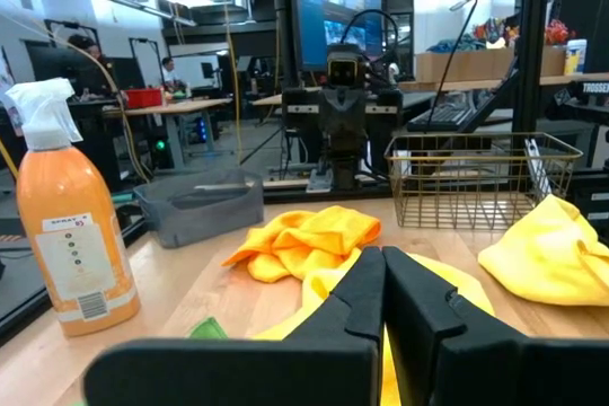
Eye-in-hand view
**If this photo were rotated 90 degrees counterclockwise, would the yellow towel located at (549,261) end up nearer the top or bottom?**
top

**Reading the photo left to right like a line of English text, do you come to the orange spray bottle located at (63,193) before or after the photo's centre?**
before

